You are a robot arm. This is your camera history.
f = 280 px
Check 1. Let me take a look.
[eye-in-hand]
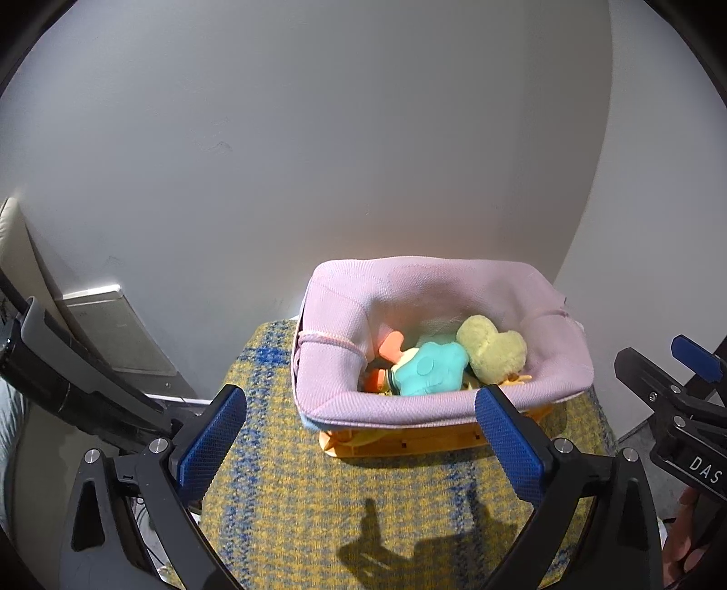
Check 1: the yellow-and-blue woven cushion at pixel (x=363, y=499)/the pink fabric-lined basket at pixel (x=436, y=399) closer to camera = pink fabric-lined basket
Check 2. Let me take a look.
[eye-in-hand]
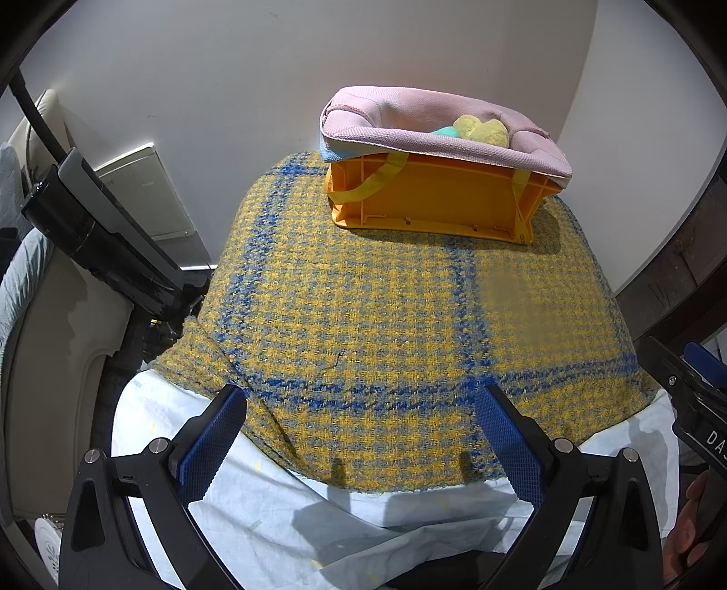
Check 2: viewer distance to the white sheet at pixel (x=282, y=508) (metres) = 0.178
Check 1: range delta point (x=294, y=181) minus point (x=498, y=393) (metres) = 0.244
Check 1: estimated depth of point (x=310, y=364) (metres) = 0.233
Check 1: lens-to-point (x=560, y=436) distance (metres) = 0.288
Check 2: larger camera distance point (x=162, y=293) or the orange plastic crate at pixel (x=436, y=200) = point (x=162, y=293)
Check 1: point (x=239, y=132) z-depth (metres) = 0.283
